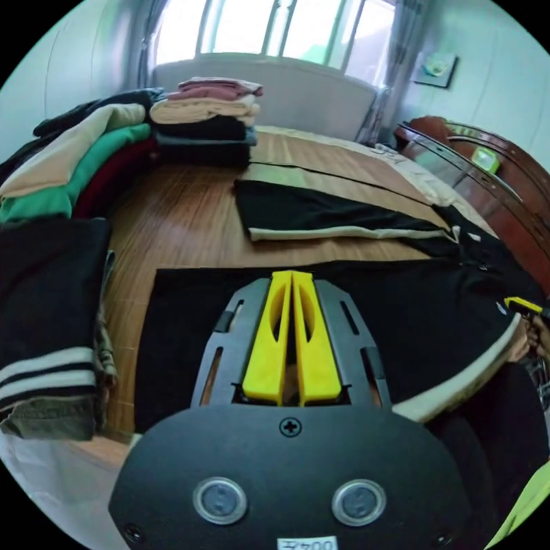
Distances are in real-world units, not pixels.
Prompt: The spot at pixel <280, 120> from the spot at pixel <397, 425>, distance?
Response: 2.645 meters.

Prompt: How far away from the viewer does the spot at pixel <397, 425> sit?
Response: 0.040 meters.

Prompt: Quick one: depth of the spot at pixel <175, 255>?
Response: 0.344 meters.

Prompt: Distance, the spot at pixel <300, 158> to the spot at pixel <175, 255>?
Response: 0.783 meters.

